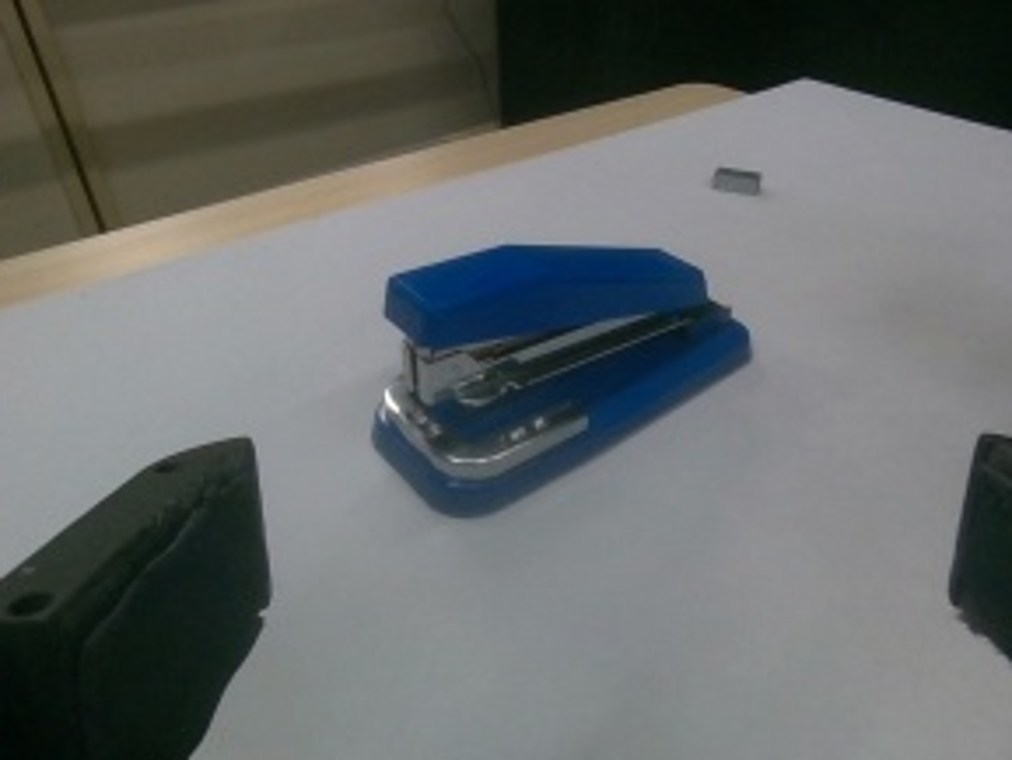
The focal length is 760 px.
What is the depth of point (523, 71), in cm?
140.0
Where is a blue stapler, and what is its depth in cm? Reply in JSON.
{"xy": [569, 341], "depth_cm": 23.9}
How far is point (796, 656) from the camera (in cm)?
18.3
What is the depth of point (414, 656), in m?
0.183
